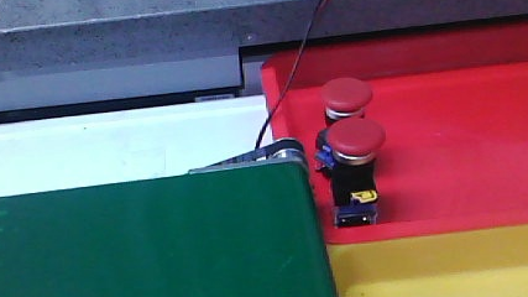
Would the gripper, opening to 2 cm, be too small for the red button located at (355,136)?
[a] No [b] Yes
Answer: b
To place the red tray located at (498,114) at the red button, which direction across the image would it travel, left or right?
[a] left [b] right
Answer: a
